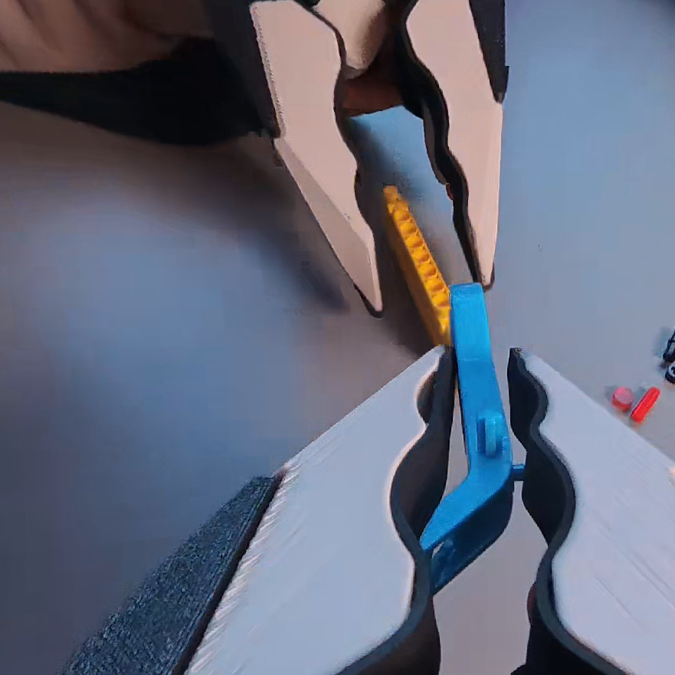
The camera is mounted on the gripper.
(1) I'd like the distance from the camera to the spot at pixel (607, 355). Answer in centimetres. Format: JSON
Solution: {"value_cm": 22.4}
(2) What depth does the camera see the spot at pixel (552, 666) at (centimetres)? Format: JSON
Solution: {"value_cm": 6.5}
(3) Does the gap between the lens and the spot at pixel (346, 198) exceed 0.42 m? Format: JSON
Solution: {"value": false}
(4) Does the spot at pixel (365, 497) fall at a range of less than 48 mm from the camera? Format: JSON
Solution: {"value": false}
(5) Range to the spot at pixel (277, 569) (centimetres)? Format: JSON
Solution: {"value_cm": 8.0}
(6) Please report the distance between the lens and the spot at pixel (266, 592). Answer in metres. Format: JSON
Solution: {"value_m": 0.077}
